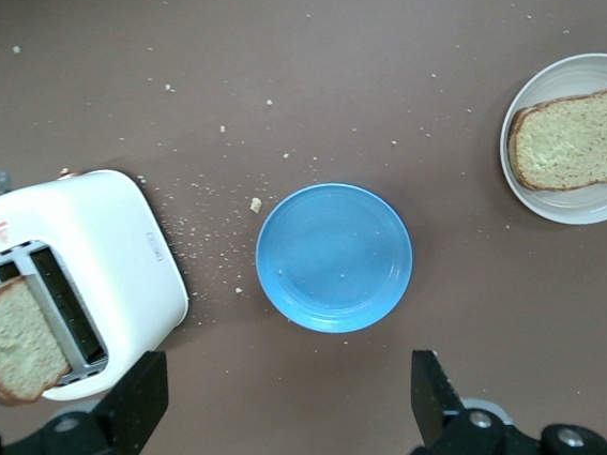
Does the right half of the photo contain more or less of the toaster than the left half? less
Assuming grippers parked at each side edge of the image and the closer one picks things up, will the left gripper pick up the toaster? yes
